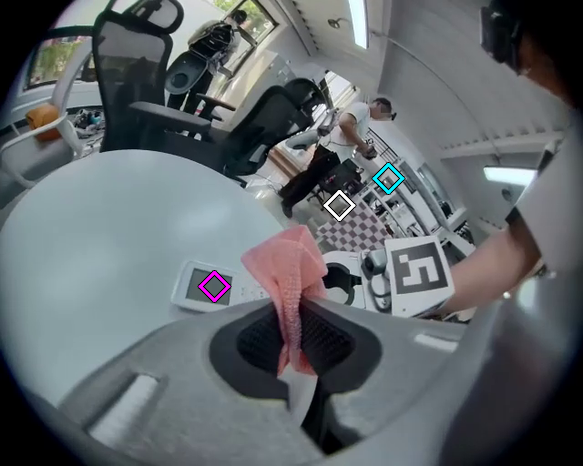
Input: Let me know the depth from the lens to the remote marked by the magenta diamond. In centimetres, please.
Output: Close to 13.1 cm.
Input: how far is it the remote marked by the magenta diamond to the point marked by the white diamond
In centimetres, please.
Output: It's about 279.0 cm.
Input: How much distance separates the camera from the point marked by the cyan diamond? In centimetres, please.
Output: Roughly 222.5 cm.
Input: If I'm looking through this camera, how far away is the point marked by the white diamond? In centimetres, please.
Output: The camera is 264.9 cm from the point marked by the white diamond.
